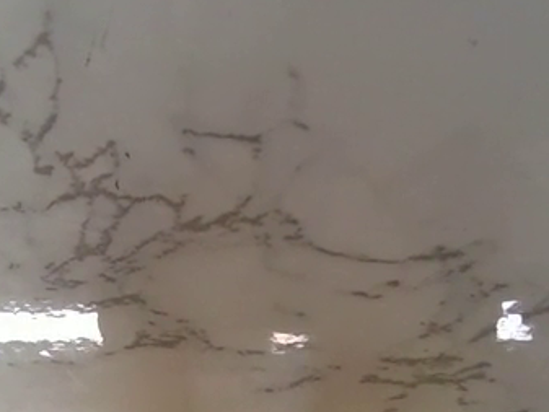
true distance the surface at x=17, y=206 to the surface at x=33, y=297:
1.2 centimetres
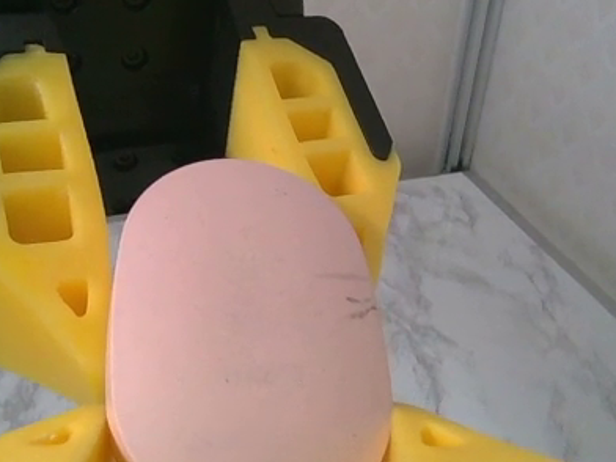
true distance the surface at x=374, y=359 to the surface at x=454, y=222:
71.2 centimetres
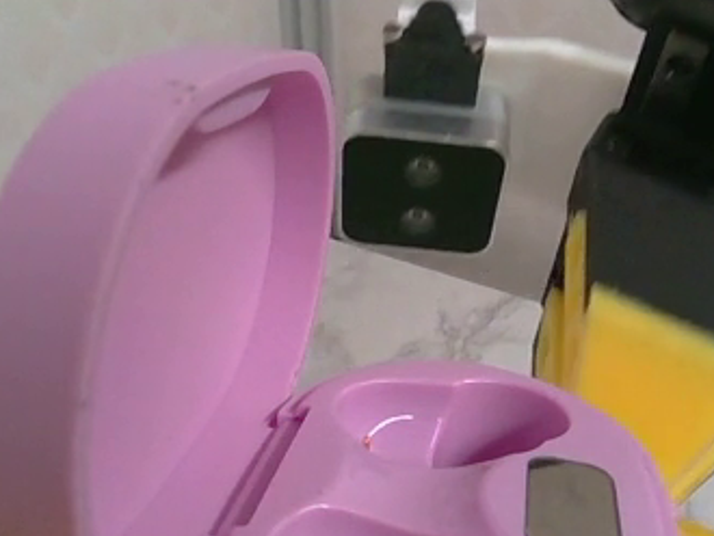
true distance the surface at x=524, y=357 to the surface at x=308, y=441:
60.0 centimetres
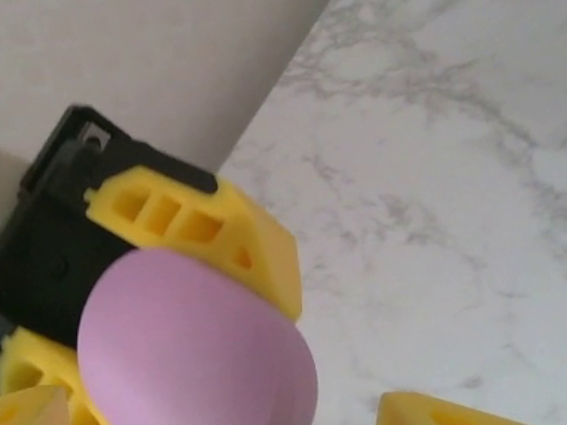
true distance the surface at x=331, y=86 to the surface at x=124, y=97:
27.3 centimetres
